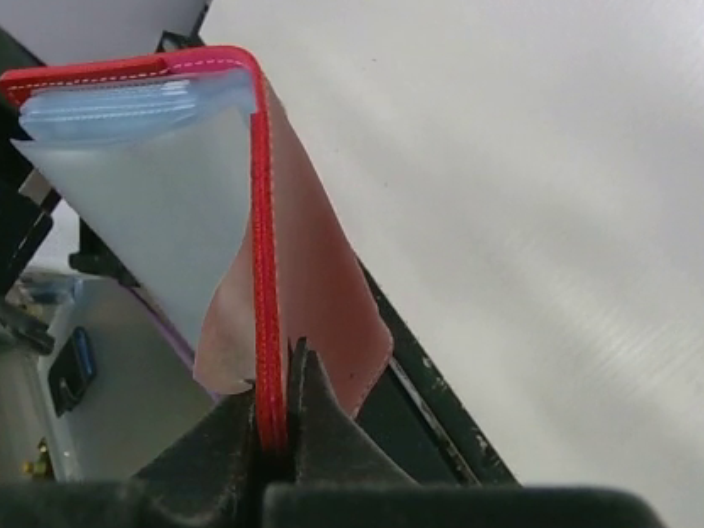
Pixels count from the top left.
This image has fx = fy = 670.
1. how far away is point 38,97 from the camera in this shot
Close to 15.5 centimeters.
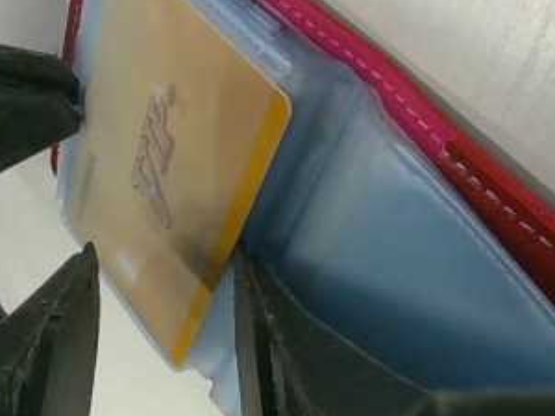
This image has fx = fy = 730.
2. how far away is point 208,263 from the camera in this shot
Close to 15.0 centimeters.
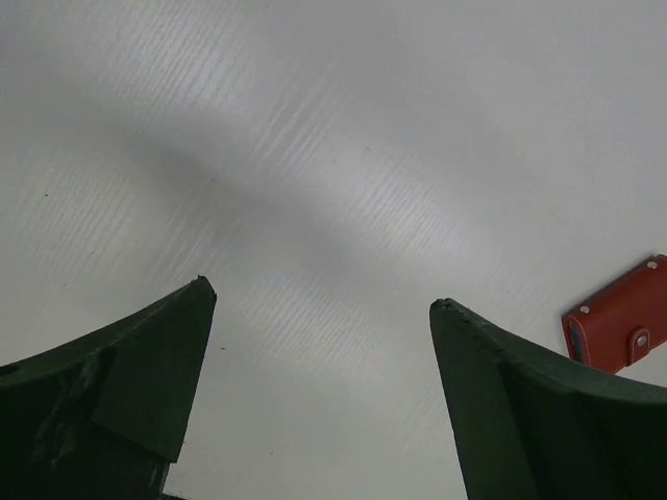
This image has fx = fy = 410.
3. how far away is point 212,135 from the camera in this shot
Close to 21.1 centimeters.
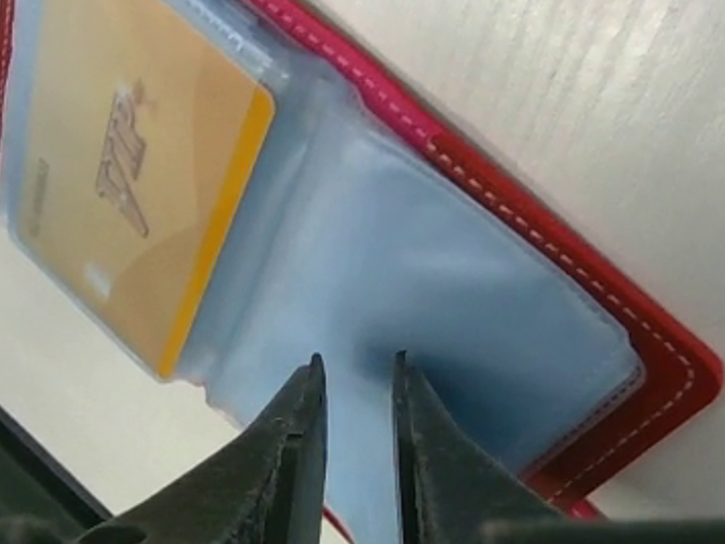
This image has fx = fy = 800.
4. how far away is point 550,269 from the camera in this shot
Close to 11.9 centimeters.
